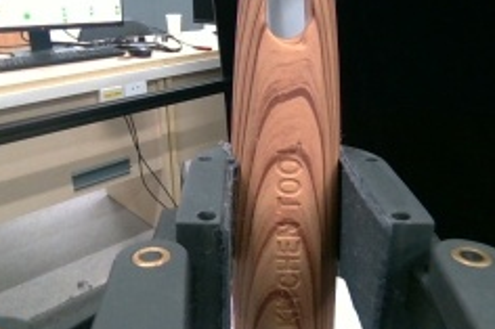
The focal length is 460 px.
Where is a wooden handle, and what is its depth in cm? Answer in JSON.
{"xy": [284, 139], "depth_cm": 9.5}
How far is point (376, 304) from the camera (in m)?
0.081
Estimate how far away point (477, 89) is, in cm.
102.0
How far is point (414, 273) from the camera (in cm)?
7.6
